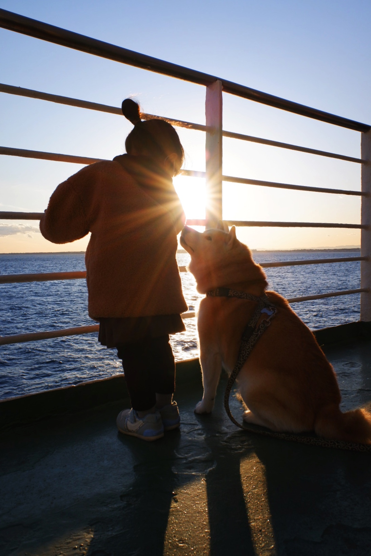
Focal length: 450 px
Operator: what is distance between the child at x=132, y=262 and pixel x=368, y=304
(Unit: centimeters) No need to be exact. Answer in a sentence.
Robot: The distance from the child at x=132, y=262 to pixel x=368, y=304 is 145 centimetres.
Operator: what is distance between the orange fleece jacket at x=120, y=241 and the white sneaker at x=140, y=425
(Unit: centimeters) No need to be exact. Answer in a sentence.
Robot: The distance from the orange fleece jacket at x=120, y=241 to the white sneaker at x=140, y=425 is 47 centimetres.
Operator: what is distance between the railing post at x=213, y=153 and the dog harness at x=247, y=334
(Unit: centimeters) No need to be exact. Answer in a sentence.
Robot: The distance from the railing post at x=213, y=153 to the dog harness at x=247, y=334 is 69 centimetres.
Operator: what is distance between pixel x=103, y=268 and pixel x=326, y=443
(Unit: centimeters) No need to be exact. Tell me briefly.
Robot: The distance from pixel x=103, y=268 to pixel x=326, y=443 is 68 centimetres.
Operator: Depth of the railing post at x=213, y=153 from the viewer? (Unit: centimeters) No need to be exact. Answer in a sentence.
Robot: From where the picture was taken, the railing post at x=213, y=153 is about 156 centimetres away.
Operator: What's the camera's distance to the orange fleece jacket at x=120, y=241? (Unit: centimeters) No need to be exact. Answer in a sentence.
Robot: The range from the camera to the orange fleece jacket at x=120, y=241 is 111 centimetres.
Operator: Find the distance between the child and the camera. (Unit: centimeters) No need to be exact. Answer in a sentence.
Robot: The range from the camera to the child is 112 centimetres.
